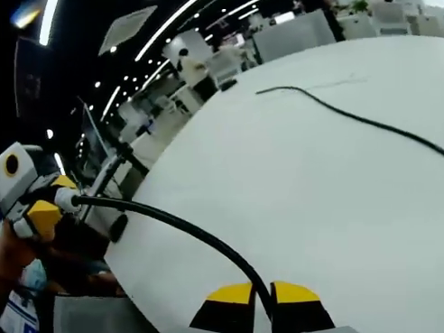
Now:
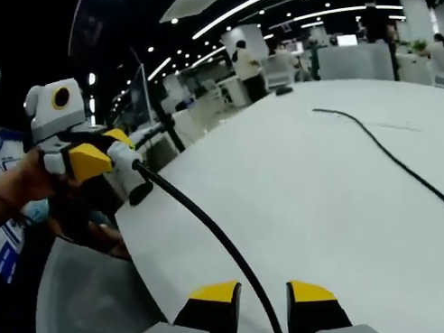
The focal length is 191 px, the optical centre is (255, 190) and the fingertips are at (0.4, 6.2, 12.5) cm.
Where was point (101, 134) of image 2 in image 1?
[50, 185]
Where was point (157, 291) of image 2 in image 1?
[156, 318]
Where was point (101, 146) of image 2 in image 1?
[50, 198]
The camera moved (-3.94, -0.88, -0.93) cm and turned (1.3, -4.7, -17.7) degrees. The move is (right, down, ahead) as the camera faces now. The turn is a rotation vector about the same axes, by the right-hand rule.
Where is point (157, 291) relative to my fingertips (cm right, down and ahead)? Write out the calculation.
Same point in image 1: (156, 318)
Lens distortion: too large to triangulate
Estimated depth ≈ 24.1 cm
Right of the camera ≈ -15.4 cm
Down from the camera ≈ 16.0 cm
Offset = (right, down, depth) - fingertips = (-15.4, 16.0, 24.1) - (0.4, 6.2, 12.5) = (-15.8, 9.8, 11.6) cm
Is that point where the fingertips would close? no
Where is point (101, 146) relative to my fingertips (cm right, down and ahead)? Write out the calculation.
Same point in image 1: (50, 198)
Lens distortion: too large to triangulate
Estimated depth ≈ 14.4 cm
Right of the camera ≈ -15.7 cm
Down from the camera ≈ -4.4 cm
Offset = (right, down, depth) - fingertips = (-15.7, -4.4, 14.4) - (0.4, 6.2, 12.5) = (-16.1, -10.6, 1.9) cm
Is that point where the fingertips would close? no
